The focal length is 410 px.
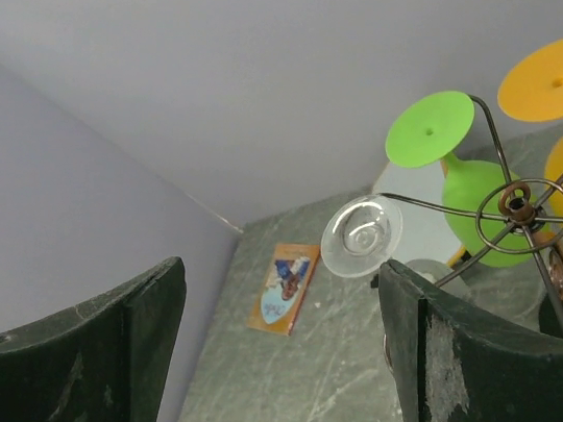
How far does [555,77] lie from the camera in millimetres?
272

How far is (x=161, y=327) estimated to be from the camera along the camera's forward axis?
125mm

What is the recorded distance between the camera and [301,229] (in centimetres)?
93.9

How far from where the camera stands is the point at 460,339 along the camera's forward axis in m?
0.075

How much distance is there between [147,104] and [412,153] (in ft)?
2.108

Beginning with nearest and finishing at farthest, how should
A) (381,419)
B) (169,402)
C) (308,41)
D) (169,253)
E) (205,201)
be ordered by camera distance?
(381,419)
(308,41)
(169,402)
(169,253)
(205,201)

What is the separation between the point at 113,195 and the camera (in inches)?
36.05

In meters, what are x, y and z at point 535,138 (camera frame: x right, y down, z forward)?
(0.417, -0.120, 0.653)

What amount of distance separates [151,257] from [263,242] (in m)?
0.263

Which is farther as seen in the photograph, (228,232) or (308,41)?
(228,232)

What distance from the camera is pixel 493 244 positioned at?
0.252 m

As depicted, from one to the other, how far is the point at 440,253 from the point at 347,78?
32.4cm

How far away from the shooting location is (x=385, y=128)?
0.735 m

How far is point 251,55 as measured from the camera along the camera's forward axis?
2.202ft

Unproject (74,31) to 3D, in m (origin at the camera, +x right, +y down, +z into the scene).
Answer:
(-0.352, -0.305, 0.710)

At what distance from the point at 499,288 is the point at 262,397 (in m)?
0.448

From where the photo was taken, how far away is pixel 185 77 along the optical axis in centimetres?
74.1

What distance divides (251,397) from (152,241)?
0.421 m

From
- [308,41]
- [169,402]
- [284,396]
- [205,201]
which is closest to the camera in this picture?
[308,41]

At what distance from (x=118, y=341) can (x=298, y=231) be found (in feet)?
2.790

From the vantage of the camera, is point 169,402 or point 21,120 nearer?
point 21,120

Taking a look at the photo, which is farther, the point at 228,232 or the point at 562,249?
the point at 228,232

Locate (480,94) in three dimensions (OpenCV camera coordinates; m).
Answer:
(0.313, -0.184, 0.632)
